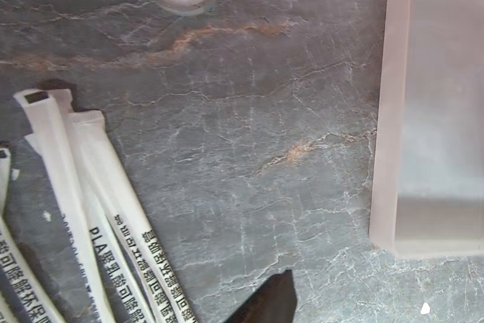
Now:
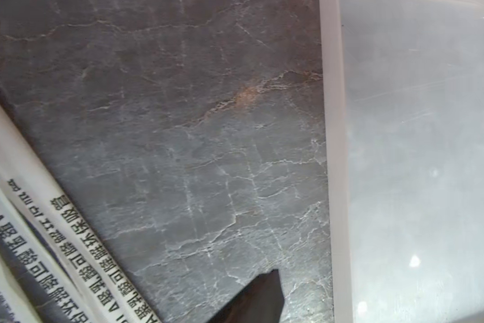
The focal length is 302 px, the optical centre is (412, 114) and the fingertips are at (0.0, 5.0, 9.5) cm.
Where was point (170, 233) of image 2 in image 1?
[225, 268]
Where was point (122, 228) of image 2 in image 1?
[189, 261]
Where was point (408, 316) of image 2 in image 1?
out of view
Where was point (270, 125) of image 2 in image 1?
[312, 178]
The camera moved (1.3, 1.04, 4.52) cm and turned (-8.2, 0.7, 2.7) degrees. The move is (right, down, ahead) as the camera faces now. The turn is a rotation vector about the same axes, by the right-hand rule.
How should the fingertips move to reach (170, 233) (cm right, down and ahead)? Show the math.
Same point in image 1: (225, 268)
Lens distortion: small
Corrected for the turn = (225, 268) rotated by (8.2, -0.7, -2.7) degrees = (238, 226)
Shift in x = 238 - 170 = 68 px
Pixels from centre = 238 - 412 = -174 px
Depth = (focal length · move right - pixels from centre · move ahead) / shift = (302 · 1.3 - (-174) · 4.52) / 68 = (392.6 - (-786.48)) / 68 = 1179.08 / 68 = 17.3 cm
Right of the camera ≈ -13.9 cm
Down from the camera ≈ 6.4 cm
Offset = (right, down, depth) - fingertips = (-13.9, 6.4, 17.3) - (0.0, 5.0, 9.5) = (-13.9, 1.4, 7.8) cm
If I closed now, would that point be between the fingertips? no
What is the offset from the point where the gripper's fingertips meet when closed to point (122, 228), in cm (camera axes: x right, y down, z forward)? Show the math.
Same point in image 1: (189, 261)
Lens distortion: small
Corrected for the turn = (189, 261) rotated by (8.2, -0.7, -2.7) degrees = (202, 221)
Shift in x = 202 - 122 = 80 px
Pixels from centre = 202 - 412 = -210 px
Depth = (focal length · move right - pixels from centre · move ahead) / shift = (302 · 1.3 - (-210) · 4.52) / 80 = (392.6 - (-949.2)) / 80 = 1341.8 / 80 = 16.8 cm
Right of the camera ≈ -16.2 cm
Down from the camera ≈ 6.0 cm
Offset = (right, down, depth) - fingertips = (-16.2, 6.0, 16.8) - (0.0, 5.0, 9.5) = (-16.2, 1.0, 7.3) cm
If I closed now, would that point be between the fingertips? no
